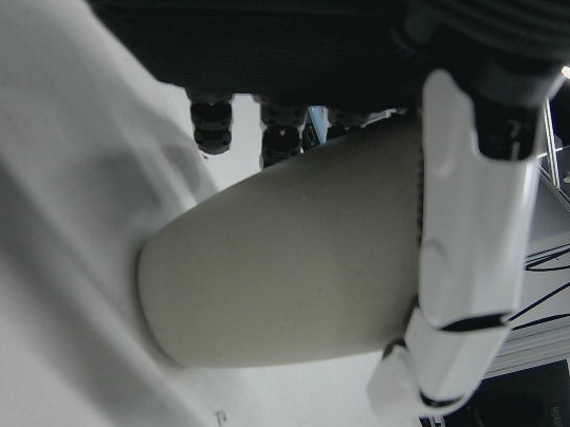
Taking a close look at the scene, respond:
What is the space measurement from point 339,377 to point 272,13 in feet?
1.22

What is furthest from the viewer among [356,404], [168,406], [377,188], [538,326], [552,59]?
[538,326]

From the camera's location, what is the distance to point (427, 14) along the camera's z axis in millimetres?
71

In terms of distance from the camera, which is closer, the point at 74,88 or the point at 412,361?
the point at 412,361

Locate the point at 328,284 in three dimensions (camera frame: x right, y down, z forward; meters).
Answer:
(0.011, 0.018, 0.121)

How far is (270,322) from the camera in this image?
138 millimetres

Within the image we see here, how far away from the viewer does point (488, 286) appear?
8.8cm

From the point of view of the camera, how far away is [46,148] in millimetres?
151

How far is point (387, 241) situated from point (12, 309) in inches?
3.61

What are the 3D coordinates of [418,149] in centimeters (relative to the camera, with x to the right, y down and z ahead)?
(3.1, -1.5, 11.4)

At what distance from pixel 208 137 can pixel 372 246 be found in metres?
0.09

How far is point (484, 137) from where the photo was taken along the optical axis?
76mm

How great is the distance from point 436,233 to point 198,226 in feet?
0.25

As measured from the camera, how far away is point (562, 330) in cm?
73.1

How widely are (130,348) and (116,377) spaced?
0.040 feet

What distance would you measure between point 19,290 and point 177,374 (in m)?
0.07

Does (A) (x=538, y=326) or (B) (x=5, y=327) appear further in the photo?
(A) (x=538, y=326)

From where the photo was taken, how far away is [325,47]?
90mm

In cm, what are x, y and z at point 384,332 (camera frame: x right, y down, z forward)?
(2.5, 3.0, 12.3)

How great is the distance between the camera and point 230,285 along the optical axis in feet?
0.46

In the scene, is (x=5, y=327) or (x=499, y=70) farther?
(x=5, y=327)

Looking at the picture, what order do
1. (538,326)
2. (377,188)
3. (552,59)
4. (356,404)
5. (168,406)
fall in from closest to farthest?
(552,59), (377,188), (168,406), (356,404), (538,326)

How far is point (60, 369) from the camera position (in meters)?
0.13
